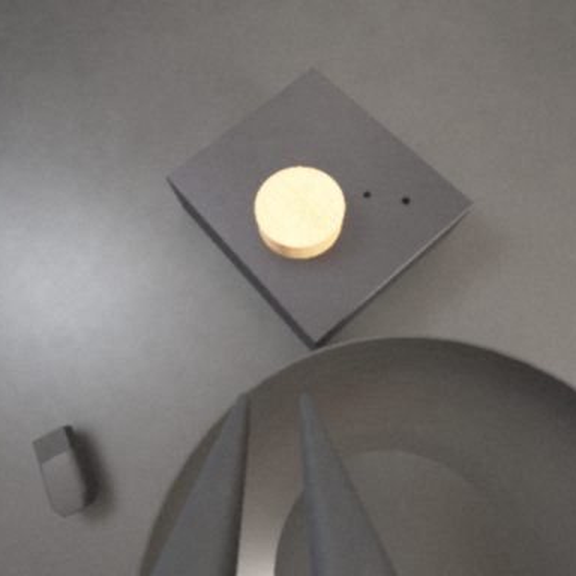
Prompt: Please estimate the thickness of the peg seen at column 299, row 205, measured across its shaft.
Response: About 4.3 cm.

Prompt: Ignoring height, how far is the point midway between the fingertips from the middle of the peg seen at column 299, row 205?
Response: About 9.5 cm.

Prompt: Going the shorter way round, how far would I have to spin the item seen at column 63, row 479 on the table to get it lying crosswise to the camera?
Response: About 62°.

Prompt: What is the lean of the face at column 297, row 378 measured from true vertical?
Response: About 29°.

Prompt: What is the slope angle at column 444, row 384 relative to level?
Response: About 47°.

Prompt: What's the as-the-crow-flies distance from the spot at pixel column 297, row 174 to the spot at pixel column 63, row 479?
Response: About 18.7 cm.

